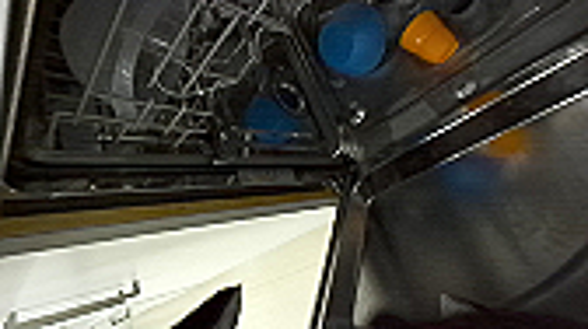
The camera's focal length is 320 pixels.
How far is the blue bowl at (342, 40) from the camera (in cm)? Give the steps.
True size ≈ 12.8 cm
Edges: (320, 40), (383, 40)
Apparent size = 383 - 320 = 63 px
Distance = focal length · true size / apparent size = 320 · 12.8 / 63 = 65.0 cm
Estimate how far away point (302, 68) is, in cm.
73.5
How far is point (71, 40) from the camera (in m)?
0.32
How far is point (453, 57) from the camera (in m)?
0.55
